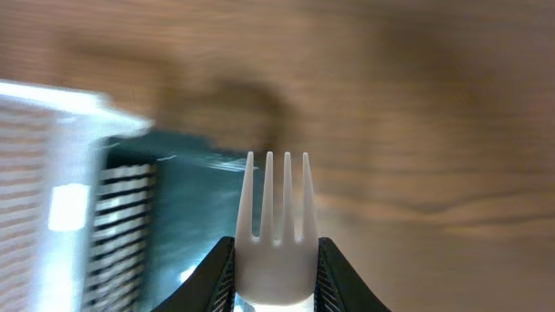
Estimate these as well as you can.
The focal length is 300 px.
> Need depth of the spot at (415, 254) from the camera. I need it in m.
0.282 m
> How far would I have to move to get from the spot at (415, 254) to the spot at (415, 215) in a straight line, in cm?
3.6 cm
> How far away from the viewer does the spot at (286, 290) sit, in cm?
8.6 cm
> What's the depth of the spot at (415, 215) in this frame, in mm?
281 mm
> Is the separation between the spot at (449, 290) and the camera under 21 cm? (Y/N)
N
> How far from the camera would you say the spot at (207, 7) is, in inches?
11.6 in
